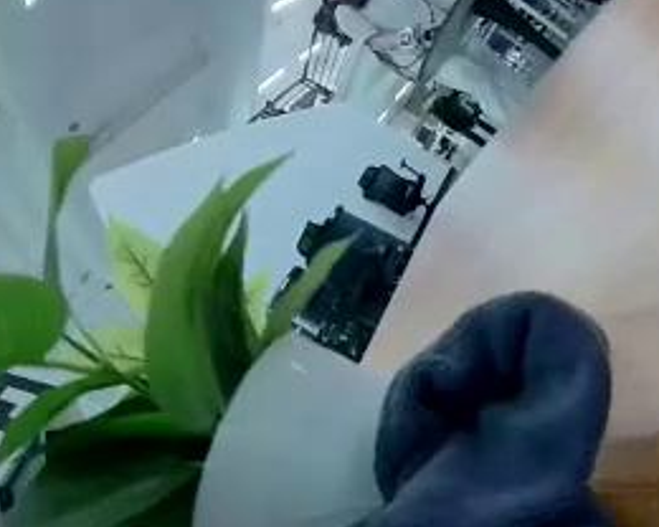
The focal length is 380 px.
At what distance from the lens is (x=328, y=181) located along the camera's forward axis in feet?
16.595

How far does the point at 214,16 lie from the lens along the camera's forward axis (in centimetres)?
739.4

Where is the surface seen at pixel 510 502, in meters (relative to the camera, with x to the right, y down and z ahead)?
(0.036, 0.050, 0.064)

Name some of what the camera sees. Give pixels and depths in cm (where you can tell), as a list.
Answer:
- dark blue-grey cloth [492, 419]: 7.2 cm
- white flower pot [282, 429]

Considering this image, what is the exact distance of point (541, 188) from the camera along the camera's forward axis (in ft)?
1.088

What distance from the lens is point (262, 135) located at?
5.348m

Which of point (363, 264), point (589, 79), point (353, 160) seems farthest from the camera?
point (353, 160)

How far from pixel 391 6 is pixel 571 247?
2035 mm

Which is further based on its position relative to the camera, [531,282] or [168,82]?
[168,82]

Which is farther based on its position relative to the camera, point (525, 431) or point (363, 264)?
point (363, 264)

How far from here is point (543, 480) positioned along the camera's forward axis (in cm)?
6.3

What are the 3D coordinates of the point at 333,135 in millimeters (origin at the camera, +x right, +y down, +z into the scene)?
(11, -1874, 5712)

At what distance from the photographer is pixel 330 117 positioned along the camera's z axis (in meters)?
5.992

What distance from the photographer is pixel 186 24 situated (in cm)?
711.7

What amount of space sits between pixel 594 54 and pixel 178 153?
5.049m

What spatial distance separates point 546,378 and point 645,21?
0.449 m

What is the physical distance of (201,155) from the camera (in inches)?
191.02

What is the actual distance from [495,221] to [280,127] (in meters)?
5.515
